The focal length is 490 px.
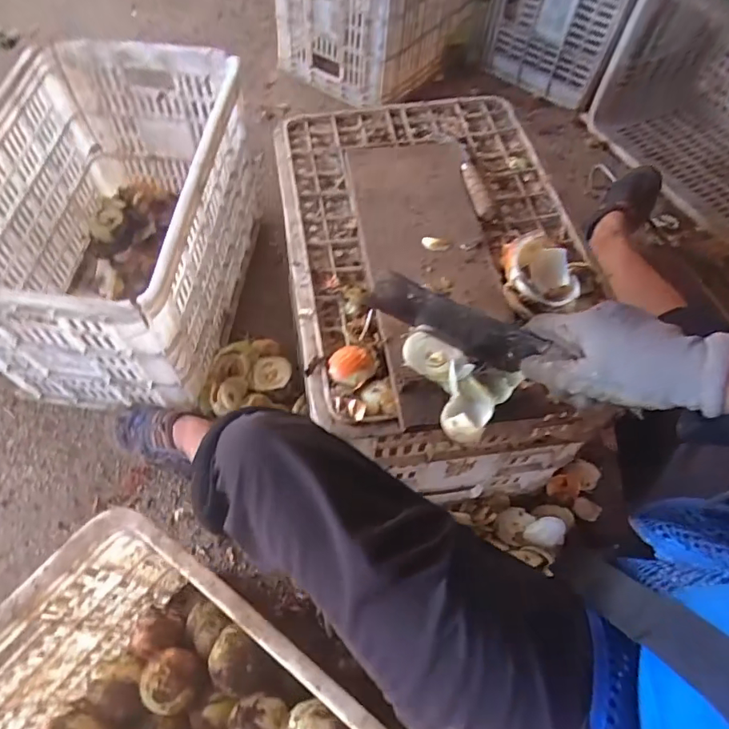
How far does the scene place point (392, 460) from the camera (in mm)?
545

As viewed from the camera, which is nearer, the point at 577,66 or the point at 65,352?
the point at 65,352

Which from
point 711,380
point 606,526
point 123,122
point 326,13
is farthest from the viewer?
point 326,13

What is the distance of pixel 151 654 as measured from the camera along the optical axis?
511mm

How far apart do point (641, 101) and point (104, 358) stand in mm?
1119

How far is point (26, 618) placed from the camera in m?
0.370

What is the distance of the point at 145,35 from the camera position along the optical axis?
4.377ft

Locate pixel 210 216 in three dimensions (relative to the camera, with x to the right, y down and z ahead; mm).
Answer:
(-224, -207, 720)

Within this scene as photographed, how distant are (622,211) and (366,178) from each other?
50.1 centimetres

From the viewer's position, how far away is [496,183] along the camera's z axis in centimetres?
65.4

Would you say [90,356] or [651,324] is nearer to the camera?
[651,324]

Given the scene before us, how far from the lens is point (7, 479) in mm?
679

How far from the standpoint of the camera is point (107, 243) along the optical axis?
2.983ft

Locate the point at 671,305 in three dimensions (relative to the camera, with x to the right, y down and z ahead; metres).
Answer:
(0.554, -0.098, 0.978)

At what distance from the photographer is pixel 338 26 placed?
46.00 inches

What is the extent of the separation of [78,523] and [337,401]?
0.473m

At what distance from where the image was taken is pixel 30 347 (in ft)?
2.026

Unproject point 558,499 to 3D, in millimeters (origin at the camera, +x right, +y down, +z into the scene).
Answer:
(276, 200, 721)

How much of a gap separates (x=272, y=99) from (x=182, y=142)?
466 millimetres

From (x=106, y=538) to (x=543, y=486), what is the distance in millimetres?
581

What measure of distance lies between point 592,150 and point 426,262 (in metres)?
0.763

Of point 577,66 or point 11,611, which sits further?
point 577,66

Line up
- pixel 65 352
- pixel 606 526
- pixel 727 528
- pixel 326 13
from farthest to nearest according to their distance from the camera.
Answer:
pixel 326 13
pixel 606 526
pixel 65 352
pixel 727 528
